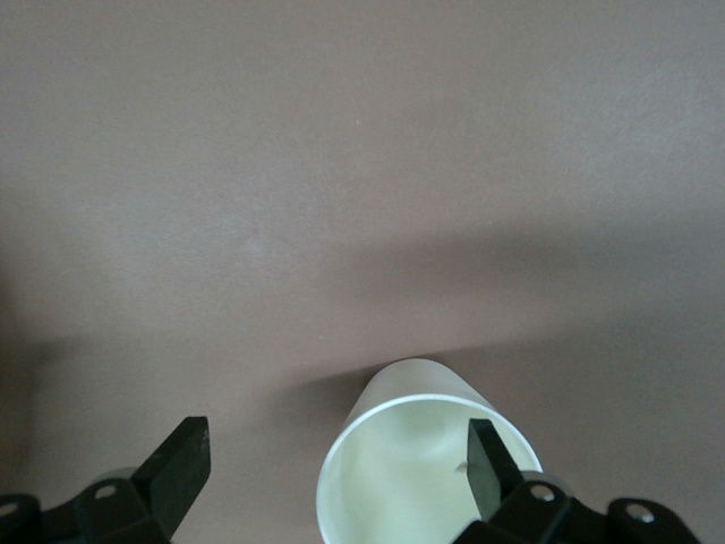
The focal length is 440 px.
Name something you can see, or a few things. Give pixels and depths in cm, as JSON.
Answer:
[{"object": "cup", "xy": [408, 482], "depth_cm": 20.9}]

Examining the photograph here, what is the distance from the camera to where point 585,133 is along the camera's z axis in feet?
0.701

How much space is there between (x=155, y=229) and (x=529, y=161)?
19.3cm

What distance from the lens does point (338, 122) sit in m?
0.219

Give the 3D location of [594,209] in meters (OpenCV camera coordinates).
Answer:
(0.113, -0.034, 0.216)

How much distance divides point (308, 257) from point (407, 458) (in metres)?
0.114

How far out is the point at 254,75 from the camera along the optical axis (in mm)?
219

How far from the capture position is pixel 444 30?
21.3 centimetres

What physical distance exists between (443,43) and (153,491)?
0.218 metres

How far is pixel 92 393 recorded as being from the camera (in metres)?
0.236

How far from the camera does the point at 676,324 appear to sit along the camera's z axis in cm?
21.9

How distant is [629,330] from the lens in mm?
220

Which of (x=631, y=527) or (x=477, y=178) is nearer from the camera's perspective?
(x=631, y=527)

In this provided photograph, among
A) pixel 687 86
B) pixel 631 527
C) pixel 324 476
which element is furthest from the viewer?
pixel 687 86

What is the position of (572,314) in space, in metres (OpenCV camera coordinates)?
(0.104, 0.019, 0.221)

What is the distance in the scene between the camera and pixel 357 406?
0.176 m

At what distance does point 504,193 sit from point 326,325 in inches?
4.40

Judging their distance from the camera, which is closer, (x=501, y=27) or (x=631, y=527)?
(x=631, y=527)
